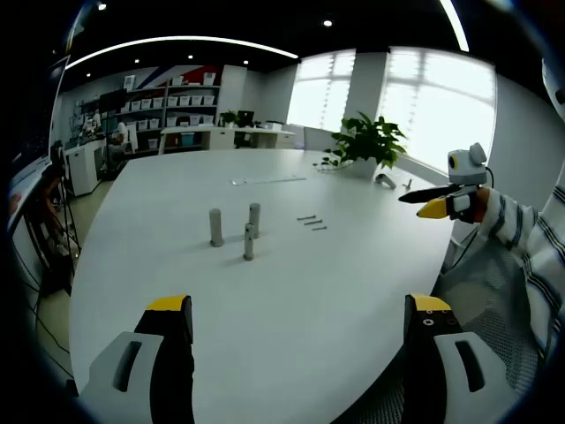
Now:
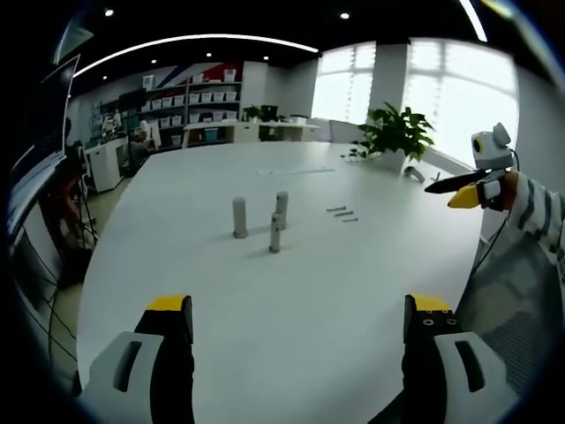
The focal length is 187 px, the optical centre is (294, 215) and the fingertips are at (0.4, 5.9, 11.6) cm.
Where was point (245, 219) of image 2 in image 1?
[221, 229]
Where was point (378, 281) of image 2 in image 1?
[351, 286]
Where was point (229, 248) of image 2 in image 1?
[206, 256]
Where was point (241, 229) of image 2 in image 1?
[217, 238]
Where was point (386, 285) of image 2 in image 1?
[360, 290]
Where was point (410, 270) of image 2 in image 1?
[384, 276]
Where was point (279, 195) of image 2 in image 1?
[252, 206]
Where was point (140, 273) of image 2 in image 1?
[124, 280]
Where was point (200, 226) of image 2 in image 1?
[179, 235]
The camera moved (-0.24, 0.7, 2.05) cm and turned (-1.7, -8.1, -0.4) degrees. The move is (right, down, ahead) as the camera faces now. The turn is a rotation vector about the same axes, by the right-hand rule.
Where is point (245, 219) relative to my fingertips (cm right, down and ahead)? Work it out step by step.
Same point in image 1: (221, 229)
Lens distortion: small
Corrected for the turn = (221, 229) rotated by (1.7, 8.1, 0.4) degrees = (250, 223)
Disparity in x = 250 - 245 = 5 px, too small to triangulate
Depth ~ 29.0 cm
Right of the camera ~ -7.8 cm
Down from the camera ~ 0.6 cm
Offset = (right, down, depth) - fingertips = (-7.8, 0.6, 29.0) - (0.4, 5.9, 11.6) = (-8.2, -5.3, 17.4) cm
If I closed now, would that point be between the fingertips? no
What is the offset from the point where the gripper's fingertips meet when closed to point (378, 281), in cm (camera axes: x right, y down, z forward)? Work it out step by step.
Same point in image 1: (351, 286)
Lens distortion: too large to triangulate
Depth ~ 24.2 cm
Right of the camera ~ 12.2 cm
Down from the camera ~ 9.6 cm
Offset = (right, down, depth) - fingertips = (12.2, 9.6, 24.2) - (0.4, 5.9, 11.6) = (11.8, 3.7, 12.6) cm
If I closed now, would that point be between the fingertips? no
